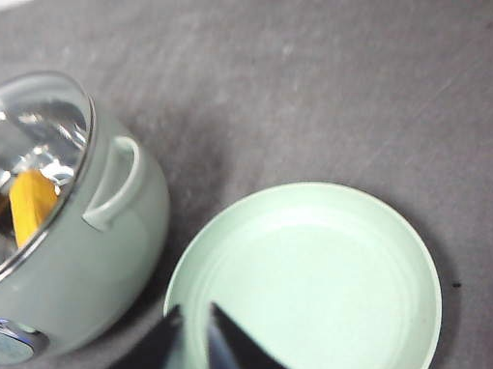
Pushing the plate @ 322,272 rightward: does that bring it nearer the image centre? No.
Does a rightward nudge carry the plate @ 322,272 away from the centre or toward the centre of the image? Away from the centre.
